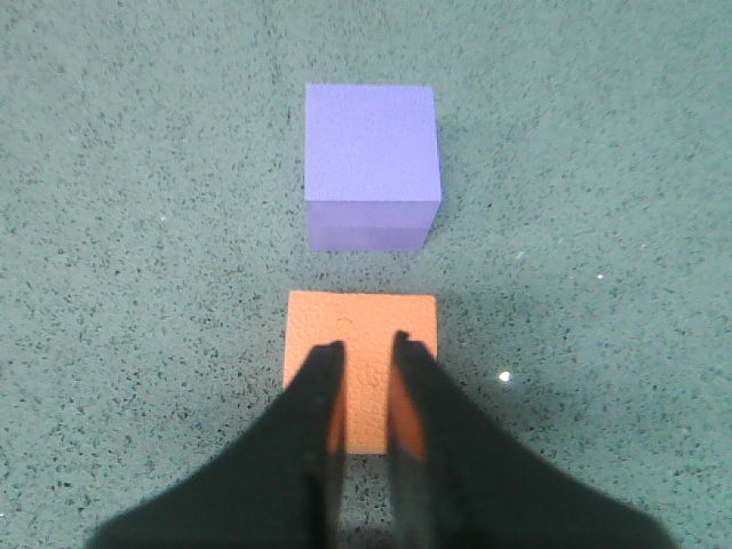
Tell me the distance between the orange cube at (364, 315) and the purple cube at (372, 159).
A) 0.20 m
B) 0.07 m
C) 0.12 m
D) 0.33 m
B)

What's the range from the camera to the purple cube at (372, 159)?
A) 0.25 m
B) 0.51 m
A)

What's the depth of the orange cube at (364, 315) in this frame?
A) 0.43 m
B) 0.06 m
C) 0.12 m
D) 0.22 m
D)

